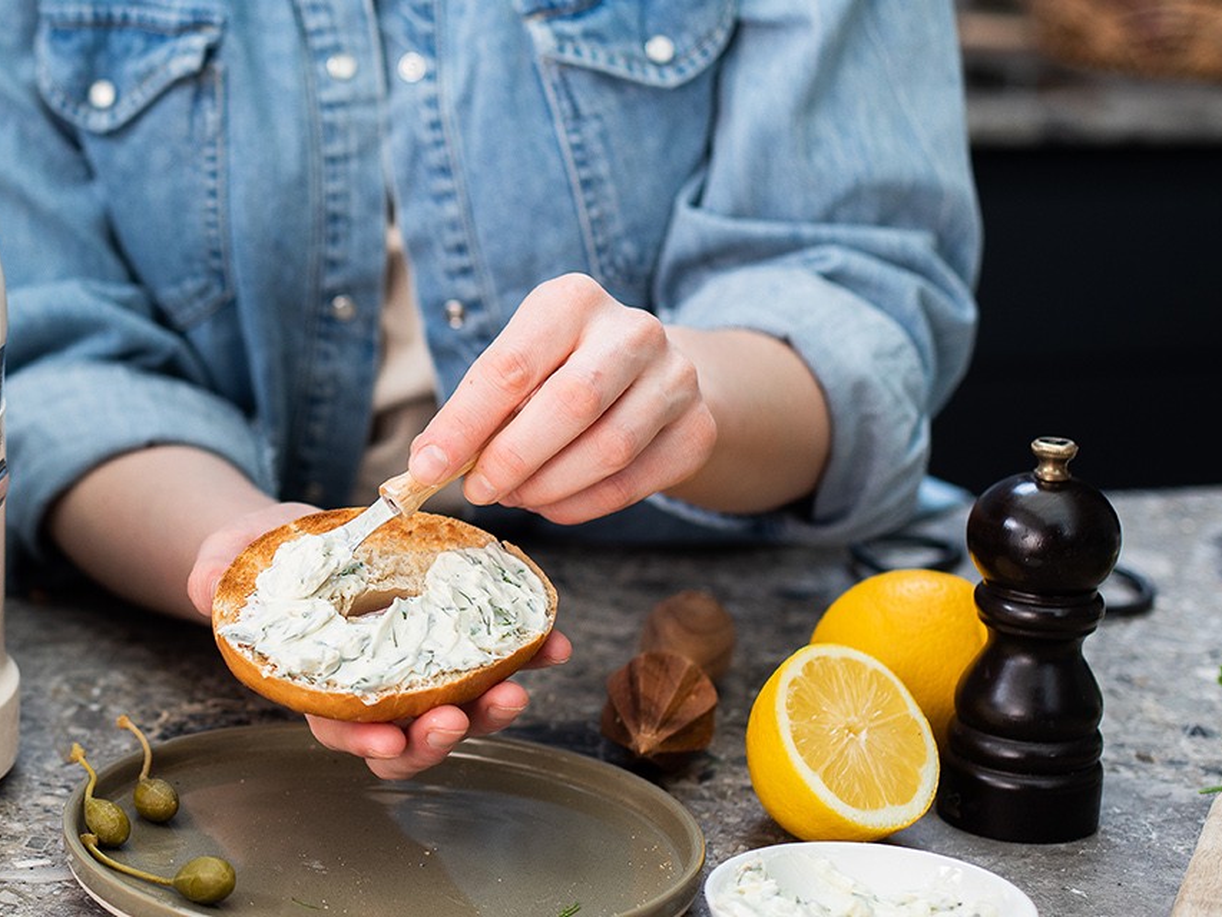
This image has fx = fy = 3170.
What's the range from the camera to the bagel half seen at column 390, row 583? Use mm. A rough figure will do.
~1129 millimeters
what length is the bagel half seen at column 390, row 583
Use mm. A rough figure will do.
~118 millimeters
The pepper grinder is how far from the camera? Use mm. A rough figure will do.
~1094 millimeters
